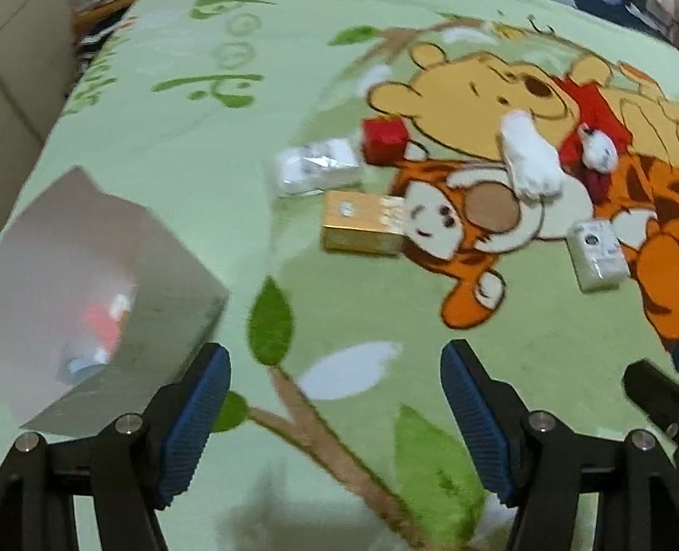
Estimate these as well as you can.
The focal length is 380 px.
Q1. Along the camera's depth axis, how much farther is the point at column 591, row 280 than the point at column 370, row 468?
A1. Something like 4.8 cm.

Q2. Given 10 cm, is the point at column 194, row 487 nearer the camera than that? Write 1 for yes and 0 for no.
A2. 0

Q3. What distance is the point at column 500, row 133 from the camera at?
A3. Depth: 44.2 cm.

